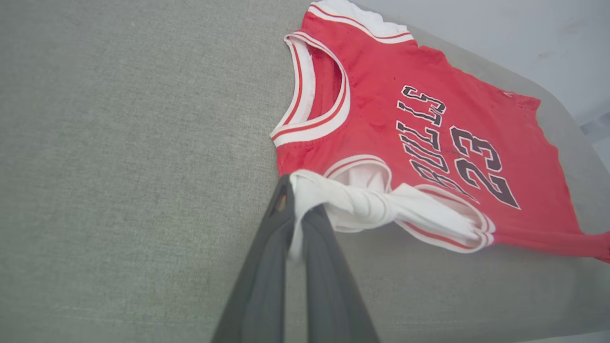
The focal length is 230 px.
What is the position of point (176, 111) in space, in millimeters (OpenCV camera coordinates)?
(-110, -44, 202)

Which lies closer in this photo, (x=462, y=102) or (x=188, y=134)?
(x=188, y=134)

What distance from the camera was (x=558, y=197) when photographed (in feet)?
1.000

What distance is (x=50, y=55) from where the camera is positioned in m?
0.195

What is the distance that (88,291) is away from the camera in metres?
0.141

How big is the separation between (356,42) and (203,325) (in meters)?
0.337

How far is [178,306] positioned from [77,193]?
107mm

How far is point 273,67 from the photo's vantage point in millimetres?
256

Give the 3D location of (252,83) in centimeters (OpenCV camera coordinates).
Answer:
(-5.1, -8.0, 23.7)

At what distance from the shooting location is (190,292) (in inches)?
6.22

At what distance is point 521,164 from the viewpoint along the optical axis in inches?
12.37

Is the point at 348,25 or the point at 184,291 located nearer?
the point at 184,291

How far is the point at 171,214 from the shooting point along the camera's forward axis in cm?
17.4

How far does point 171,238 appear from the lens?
16.8 cm

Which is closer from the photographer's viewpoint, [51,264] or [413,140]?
[51,264]

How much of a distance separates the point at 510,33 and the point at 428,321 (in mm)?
780

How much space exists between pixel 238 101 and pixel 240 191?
3.45 inches
